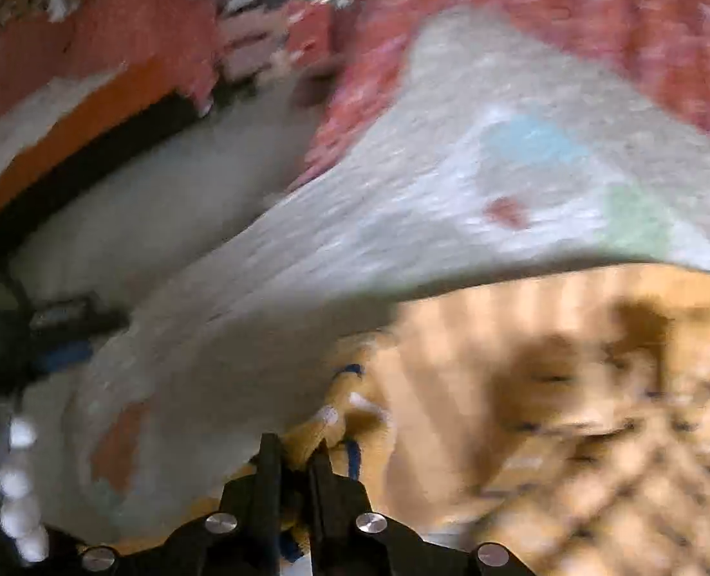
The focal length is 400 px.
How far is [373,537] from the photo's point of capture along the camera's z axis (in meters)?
0.07

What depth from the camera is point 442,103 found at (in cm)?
35.7

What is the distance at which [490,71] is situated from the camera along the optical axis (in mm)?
357

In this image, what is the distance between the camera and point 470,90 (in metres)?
0.36

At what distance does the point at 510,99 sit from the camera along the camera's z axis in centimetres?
34.5

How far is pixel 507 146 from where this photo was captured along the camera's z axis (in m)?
0.31
